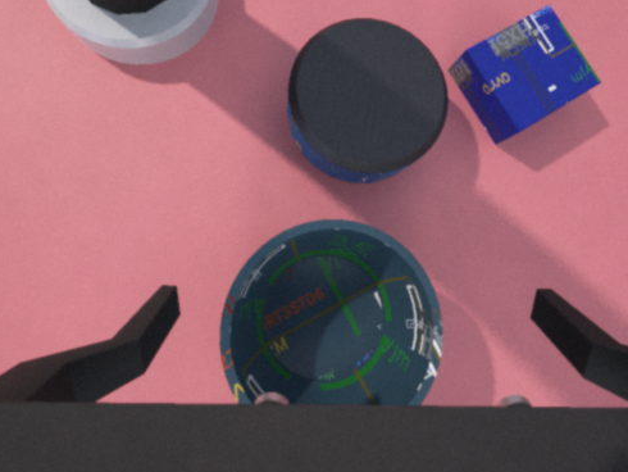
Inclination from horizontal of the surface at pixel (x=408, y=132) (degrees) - 0 degrees
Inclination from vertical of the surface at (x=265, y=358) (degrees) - 32 degrees
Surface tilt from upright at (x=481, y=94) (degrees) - 0 degrees
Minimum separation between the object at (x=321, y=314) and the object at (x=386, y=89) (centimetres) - 2.8 cm
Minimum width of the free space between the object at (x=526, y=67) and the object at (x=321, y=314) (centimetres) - 10.0 cm
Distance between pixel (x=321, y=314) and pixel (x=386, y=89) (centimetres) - 12.2 cm
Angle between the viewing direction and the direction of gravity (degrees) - 6 degrees
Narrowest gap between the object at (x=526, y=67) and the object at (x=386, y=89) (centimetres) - 2.4 cm
